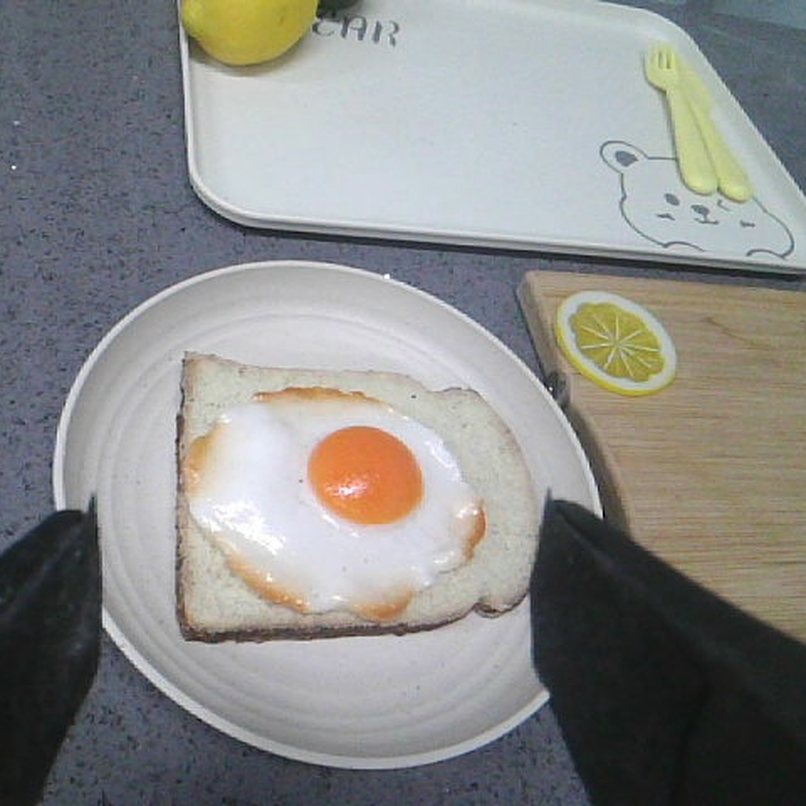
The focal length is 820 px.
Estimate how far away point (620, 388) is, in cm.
36.4
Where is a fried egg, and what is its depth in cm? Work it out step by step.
Position in the image: (336, 502)
Endpoints: (253, 398), (410, 599)
Apparent size = sqrt((410 - 253)^2 + (599 - 398)^2) = 255 px
True size ≈ 9.0 cm
Distance = focal length * true size / apparent size = 820 * 9.0 / 255 = 28.9 cm
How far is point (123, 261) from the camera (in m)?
0.363
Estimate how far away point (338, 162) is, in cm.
44.1
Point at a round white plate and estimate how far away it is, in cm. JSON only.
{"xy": [370, 704], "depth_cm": 26.8}
